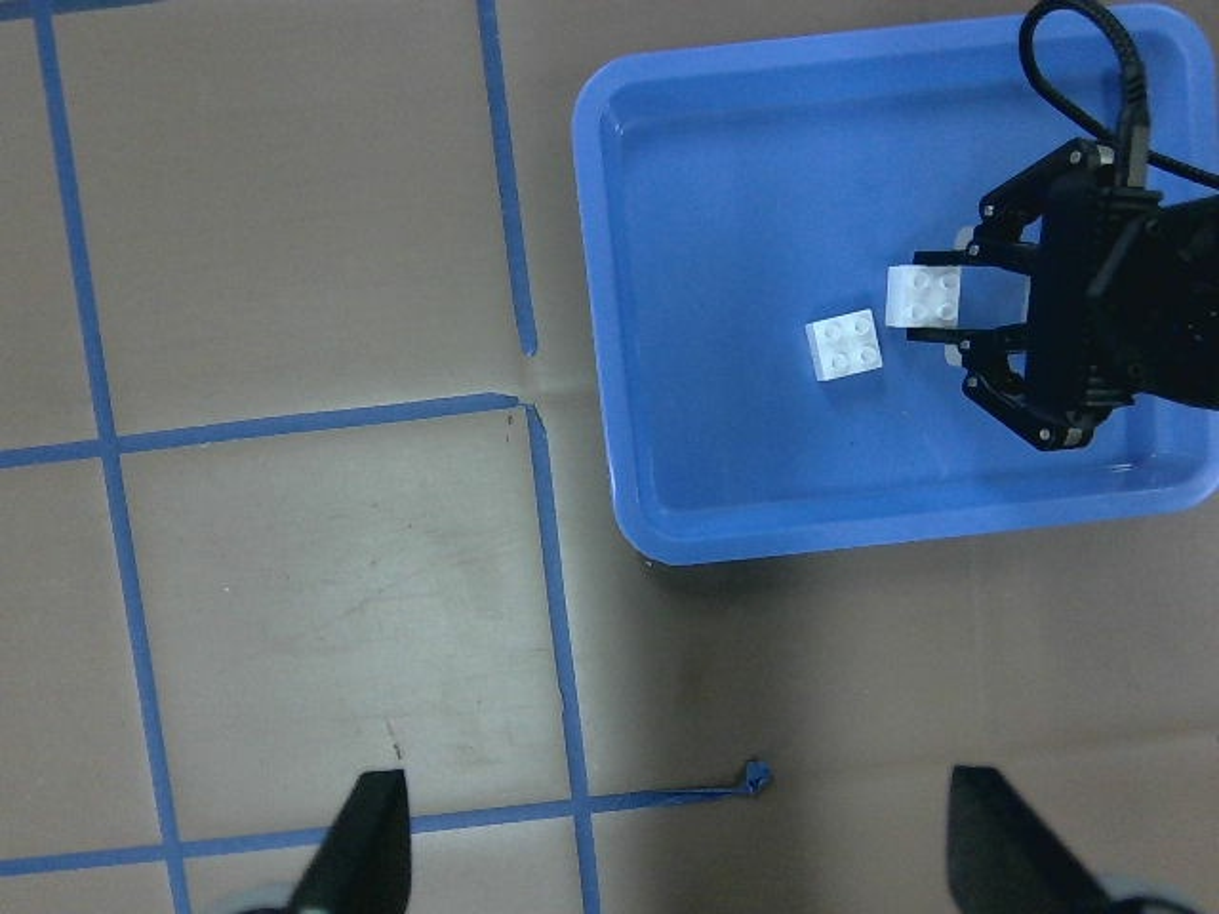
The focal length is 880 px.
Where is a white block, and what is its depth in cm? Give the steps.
Pixel: (844, 343)
Opposite edges: (812, 353), (877, 337)
Apparent span = sqrt((877 - 812)**2 + (353 - 337)**2) = 67 px
Actual span ~ 3.6 cm
Depth = focal length * actual span / apparent span = 880 * 3.6 / 67 = 47.3 cm
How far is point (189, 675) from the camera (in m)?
0.509
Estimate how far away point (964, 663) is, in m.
0.510
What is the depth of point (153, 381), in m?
0.495
